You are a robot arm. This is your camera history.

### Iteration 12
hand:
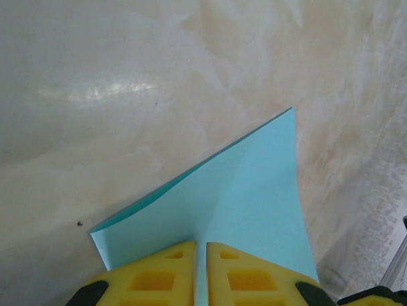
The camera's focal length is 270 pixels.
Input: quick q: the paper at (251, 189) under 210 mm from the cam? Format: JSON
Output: {"estimate": true}

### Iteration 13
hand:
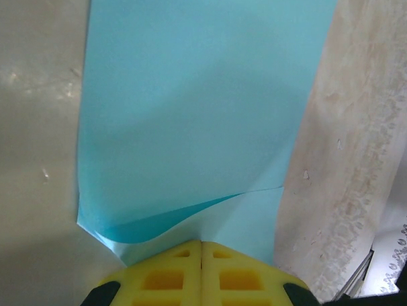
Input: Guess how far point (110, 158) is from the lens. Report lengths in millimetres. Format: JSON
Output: {"estimate_mm": 60}
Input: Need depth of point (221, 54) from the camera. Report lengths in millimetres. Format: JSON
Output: {"estimate_mm": 76}
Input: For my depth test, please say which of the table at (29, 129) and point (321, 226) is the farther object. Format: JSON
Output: {"estimate": "point (321, 226)"}

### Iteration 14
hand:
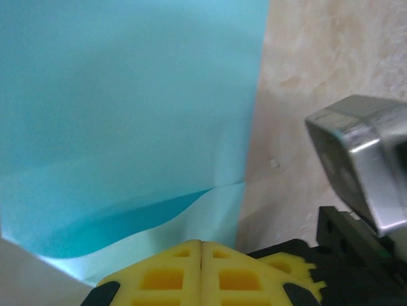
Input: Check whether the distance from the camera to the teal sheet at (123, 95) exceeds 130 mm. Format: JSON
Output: {"estimate": false}
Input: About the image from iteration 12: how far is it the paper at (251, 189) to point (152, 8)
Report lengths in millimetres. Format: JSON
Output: {"estimate_mm": 74}

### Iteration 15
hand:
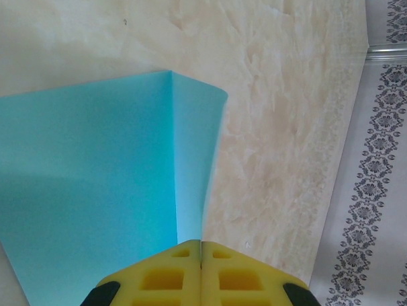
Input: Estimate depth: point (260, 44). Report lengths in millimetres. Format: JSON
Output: {"estimate_mm": 223}
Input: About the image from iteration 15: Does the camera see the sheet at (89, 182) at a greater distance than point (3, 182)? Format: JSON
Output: {"estimate": true}
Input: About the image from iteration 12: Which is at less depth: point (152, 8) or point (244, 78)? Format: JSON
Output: {"estimate": "point (152, 8)"}
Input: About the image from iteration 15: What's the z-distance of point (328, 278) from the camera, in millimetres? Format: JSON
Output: {"estimate_mm": 656}
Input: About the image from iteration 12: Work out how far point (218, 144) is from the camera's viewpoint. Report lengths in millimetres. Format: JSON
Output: {"estimate_mm": 92}
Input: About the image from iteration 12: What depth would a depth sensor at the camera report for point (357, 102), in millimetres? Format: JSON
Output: {"estimate_mm": 175}
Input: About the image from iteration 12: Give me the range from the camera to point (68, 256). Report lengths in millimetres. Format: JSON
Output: {"estimate_mm": 63}
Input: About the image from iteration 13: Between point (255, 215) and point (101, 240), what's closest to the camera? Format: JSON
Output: {"estimate": "point (101, 240)"}
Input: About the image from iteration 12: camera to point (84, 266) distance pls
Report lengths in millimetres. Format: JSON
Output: {"estimate_mm": 66}
